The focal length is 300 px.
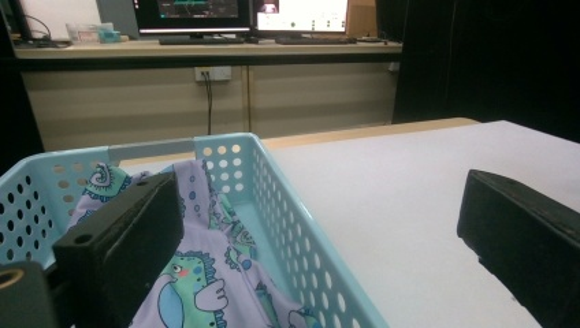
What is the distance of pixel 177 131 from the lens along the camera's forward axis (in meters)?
1.47

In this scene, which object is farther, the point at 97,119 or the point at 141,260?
the point at 97,119

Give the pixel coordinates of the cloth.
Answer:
(199,272)

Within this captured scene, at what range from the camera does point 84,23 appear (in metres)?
1.60

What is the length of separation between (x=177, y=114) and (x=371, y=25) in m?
1.33

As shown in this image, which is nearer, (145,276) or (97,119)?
(145,276)

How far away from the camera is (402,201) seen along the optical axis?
1.185 feet

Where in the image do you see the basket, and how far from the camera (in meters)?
(287, 226), 0.225 meters

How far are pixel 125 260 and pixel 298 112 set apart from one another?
5.491 ft

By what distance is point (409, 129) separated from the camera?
667mm

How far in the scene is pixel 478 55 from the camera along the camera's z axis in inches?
47.64

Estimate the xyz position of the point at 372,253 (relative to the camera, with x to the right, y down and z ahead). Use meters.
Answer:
(0.078, 0.085, 0.281)

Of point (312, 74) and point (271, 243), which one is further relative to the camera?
point (312, 74)

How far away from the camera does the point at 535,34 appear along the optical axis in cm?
100.4

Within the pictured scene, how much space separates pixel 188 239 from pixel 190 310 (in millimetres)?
83

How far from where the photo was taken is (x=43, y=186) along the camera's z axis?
27.2cm

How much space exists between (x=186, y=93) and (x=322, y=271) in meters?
1.41

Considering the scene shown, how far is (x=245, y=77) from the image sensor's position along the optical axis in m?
1.50

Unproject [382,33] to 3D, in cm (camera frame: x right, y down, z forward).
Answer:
(55.2, -78.3, 177.0)
